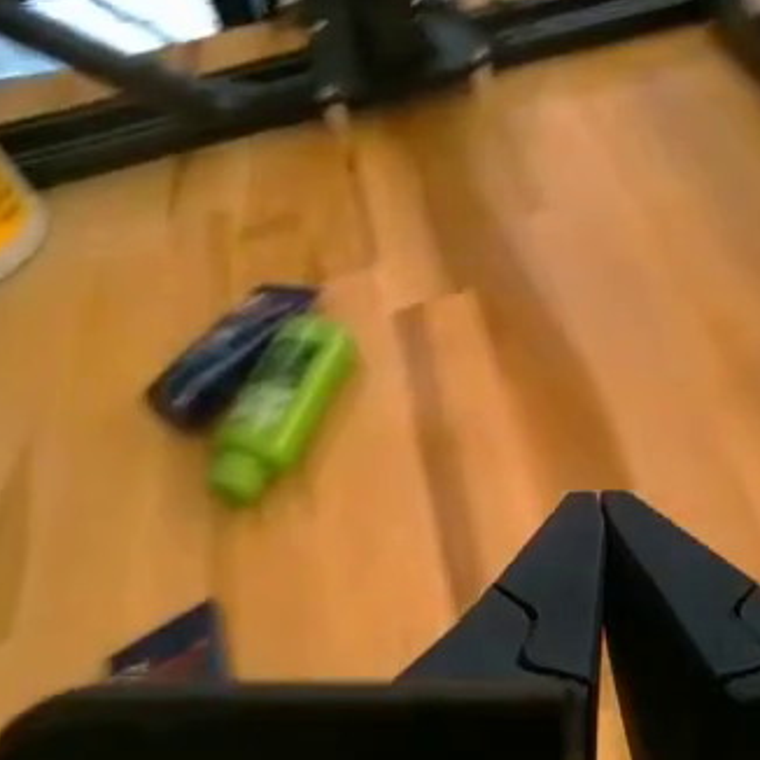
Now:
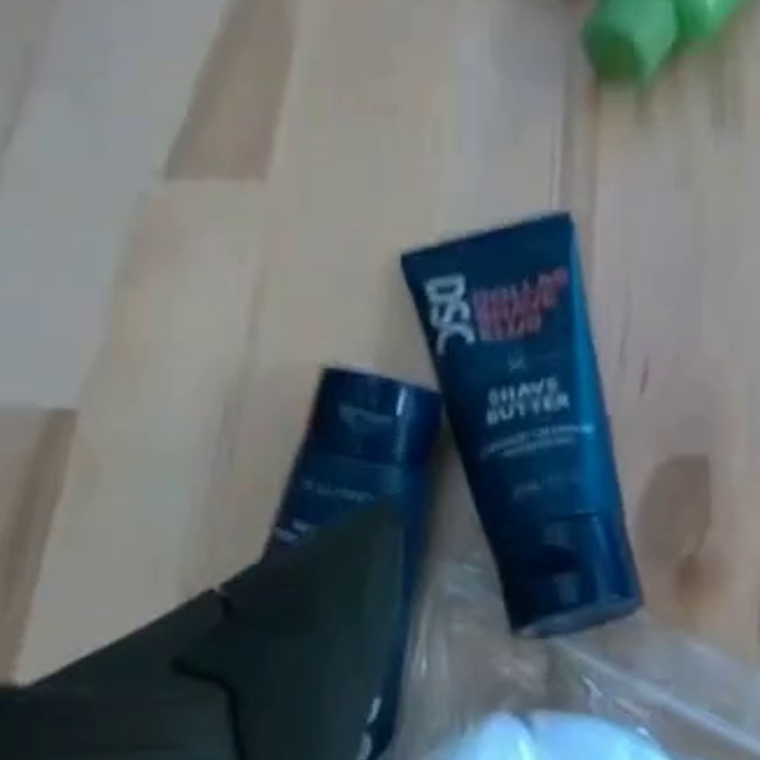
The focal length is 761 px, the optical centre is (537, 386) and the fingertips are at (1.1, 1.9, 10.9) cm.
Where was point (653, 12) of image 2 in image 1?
[242, 468]
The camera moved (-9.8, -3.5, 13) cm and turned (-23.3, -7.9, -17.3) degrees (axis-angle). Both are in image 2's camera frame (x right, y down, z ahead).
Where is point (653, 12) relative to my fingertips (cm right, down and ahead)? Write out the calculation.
Match in image 1: (242, 468)
Lens distortion: small
With the camera's turn undone = (242, 468) rotated by (23.3, 7.9, 17.3) degrees = (379, 79)
Parallax in x = 379 - 653 = -274 px
Pixels from centre = 379 - 537 = -158 px
Depth = (focal length * move right - pixels from centre * move ahead) / parallax = (761 * (-9.8) - (-158) * 13) / (-274) = (-7457.8 - (-2054)) / (-274) = -5403.8 / (-274) = 19.7 cm
Right of the camera = (x - centre x) * depth / focal length = (653 - 537) * 19.7 / 761 = 3.0 cm
Down from the camera = (y - centre y) * depth / focal length = (12 - 386) * 19.7 / 761 = -9.7 cm
From the fingertips = (right, down, depth) - fingertips = (3.0, -9.7, 19.7) - (1.1, 1.9, 10.9) = (1.9, -11.6, 8.8) cm
Between the fingers? no
